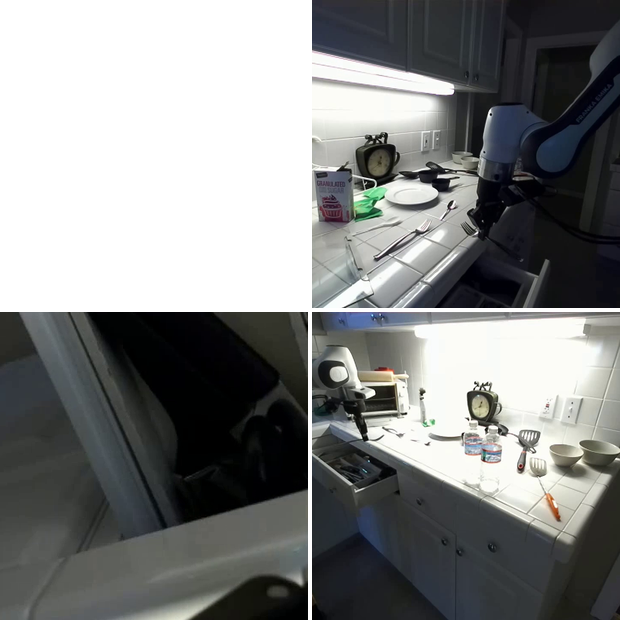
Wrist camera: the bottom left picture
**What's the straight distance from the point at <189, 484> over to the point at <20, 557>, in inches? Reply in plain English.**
Straight-line distance, the point at <189, 484> to the point at <20, 557>: 4.2 inches.

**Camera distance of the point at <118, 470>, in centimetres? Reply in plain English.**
The distance from the camera to the point at <118, 470> is 33.9 centimetres.

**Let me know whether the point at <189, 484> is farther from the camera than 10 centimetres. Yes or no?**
yes

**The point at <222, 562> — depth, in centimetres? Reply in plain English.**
The camera is separated from the point at <222, 562> by 22.5 centimetres.

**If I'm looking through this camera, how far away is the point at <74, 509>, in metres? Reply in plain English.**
The distance between the lens and the point at <74, 509> is 0.364 metres.

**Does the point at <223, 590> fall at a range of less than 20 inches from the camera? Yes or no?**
yes

